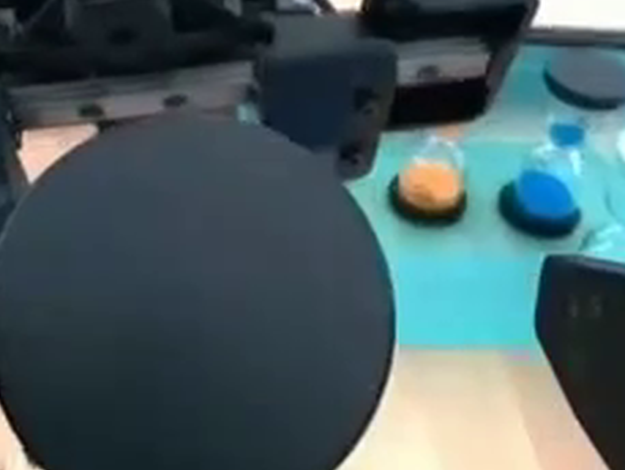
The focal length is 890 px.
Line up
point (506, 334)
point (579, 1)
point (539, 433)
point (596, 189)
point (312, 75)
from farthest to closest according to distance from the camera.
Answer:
point (579, 1), point (596, 189), point (506, 334), point (539, 433), point (312, 75)

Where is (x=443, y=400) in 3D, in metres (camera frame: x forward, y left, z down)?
(0.441, -0.060, 0.077)

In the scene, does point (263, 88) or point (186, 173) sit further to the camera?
point (263, 88)

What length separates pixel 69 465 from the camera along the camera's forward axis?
0.09 metres

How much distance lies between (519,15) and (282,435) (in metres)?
0.14

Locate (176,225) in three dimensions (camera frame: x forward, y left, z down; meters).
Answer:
(0.097, 0.015, -0.001)

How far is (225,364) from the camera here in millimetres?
97

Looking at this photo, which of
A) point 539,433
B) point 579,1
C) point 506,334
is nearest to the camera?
point 539,433

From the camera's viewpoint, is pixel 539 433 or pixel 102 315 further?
pixel 539 433

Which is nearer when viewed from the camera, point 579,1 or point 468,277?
point 468,277

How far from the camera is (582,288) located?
0.342ft

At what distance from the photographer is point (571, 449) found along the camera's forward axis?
0.43 m

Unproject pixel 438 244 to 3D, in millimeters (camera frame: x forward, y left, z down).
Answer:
(519, -69, 4)

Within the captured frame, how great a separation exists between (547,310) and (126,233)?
5.3 cm

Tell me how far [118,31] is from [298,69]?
0.138 feet

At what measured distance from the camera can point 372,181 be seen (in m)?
0.55

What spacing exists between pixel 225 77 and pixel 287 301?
120mm

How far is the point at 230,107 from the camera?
21.6cm

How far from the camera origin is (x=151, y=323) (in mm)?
96

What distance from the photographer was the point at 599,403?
0.337ft

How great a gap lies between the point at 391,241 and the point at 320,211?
41.7cm

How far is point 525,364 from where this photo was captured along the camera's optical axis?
46.5cm

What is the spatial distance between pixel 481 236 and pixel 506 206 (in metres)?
0.03
